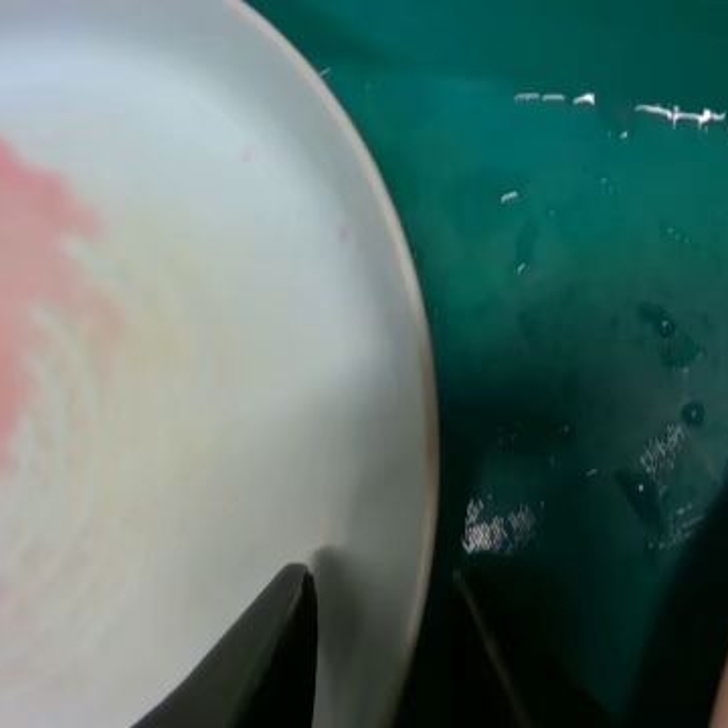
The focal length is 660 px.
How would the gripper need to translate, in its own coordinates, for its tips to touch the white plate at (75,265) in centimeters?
5.7 cm left, then 3.6 cm up, then 4.8 cm forward
